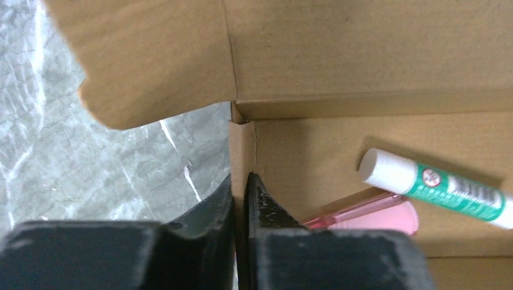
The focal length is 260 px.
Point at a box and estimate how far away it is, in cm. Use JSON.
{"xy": [348, 77], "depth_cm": 10.3}
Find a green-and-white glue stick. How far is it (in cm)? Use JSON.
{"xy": [391, 172], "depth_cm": 13.5}
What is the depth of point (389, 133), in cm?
15.3
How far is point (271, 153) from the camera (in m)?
0.163
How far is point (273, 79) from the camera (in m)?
0.104
